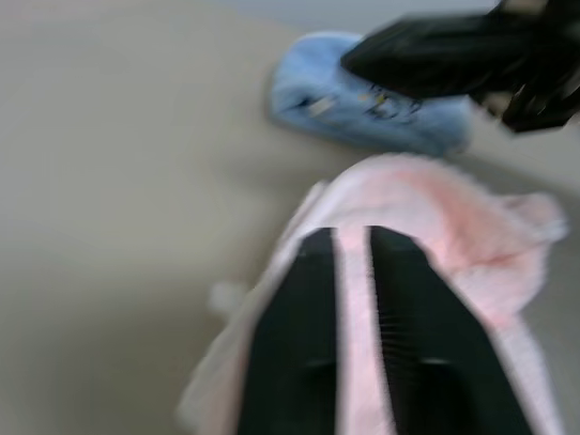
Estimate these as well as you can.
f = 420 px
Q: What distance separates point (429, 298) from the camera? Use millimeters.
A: The camera is separated from point (429, 298) by 69 mm.
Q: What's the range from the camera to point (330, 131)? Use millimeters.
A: From the viewpoint of this photo, point (330, 131) is 332 mm away.
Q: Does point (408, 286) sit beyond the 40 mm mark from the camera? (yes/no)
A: yes
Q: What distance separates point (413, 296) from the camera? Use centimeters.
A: Seen from the camera, point (413, 296) lies at a depth of 6.9 cm.
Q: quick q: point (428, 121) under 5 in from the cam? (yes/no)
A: no
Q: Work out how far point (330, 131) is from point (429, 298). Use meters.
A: Point (429, 298) lies at a distance from point (330, 131) of about 0.275 m.
